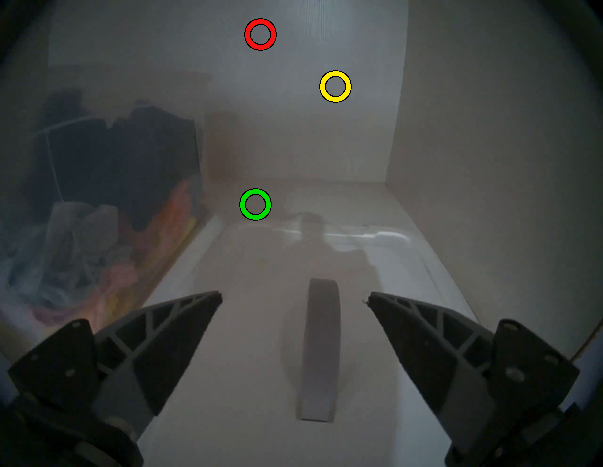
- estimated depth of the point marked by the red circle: 419 mm.
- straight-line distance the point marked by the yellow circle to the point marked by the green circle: 307 mm.
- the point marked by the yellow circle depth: 468 mm.
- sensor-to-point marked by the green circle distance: 441 mm.
